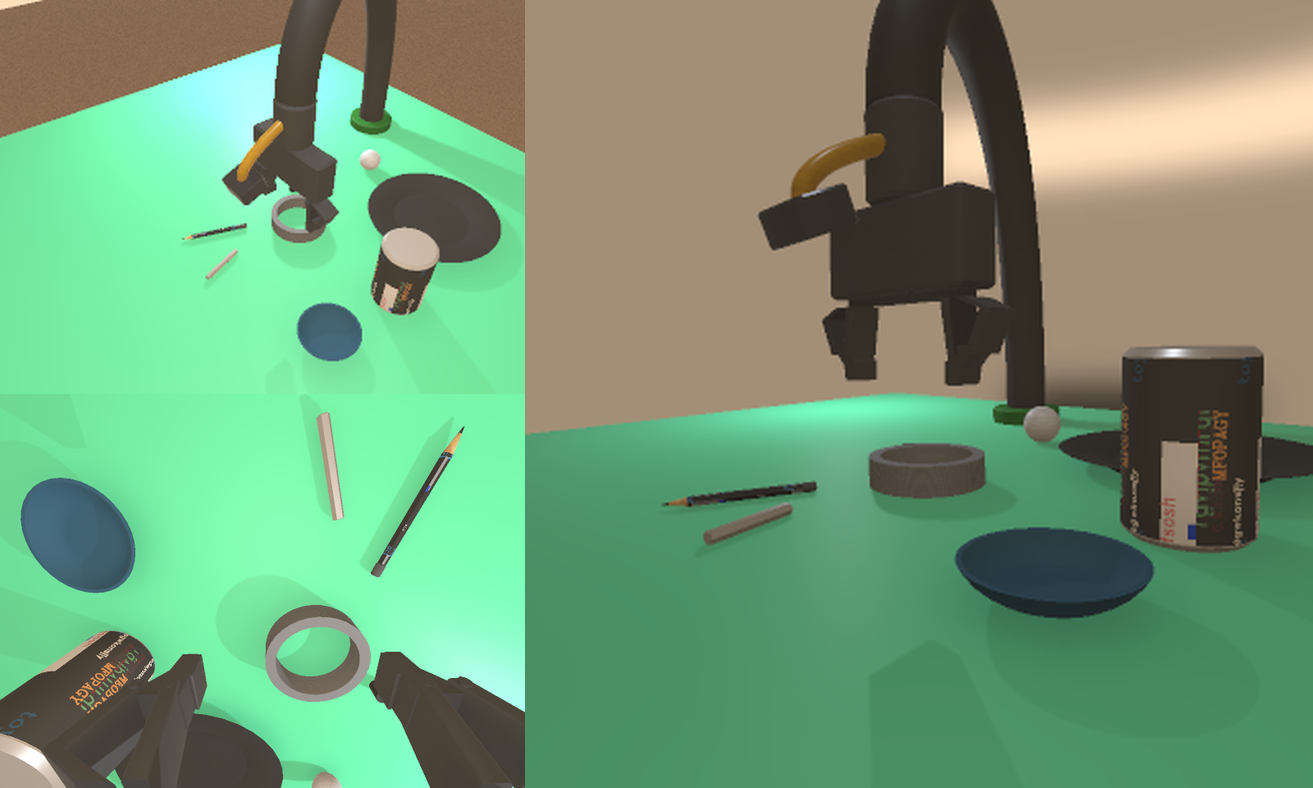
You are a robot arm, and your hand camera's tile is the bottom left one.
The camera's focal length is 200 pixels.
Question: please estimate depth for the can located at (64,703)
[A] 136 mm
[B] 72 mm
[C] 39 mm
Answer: A

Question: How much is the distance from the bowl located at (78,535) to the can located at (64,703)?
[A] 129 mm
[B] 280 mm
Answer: A

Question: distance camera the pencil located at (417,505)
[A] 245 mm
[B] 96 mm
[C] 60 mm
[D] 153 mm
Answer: D

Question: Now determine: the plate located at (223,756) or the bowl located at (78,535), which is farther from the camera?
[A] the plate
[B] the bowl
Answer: A

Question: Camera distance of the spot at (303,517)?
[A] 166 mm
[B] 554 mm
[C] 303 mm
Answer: A

